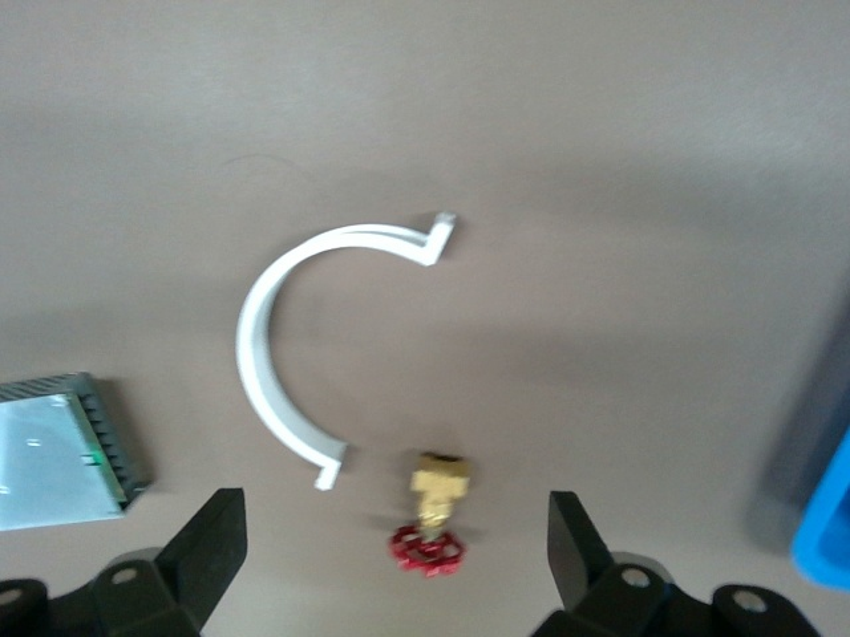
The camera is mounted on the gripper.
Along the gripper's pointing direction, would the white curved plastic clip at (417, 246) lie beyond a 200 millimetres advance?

no

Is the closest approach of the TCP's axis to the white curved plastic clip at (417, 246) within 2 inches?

no

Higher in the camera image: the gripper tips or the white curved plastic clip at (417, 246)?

the white curved plastic clip at (417, 246)

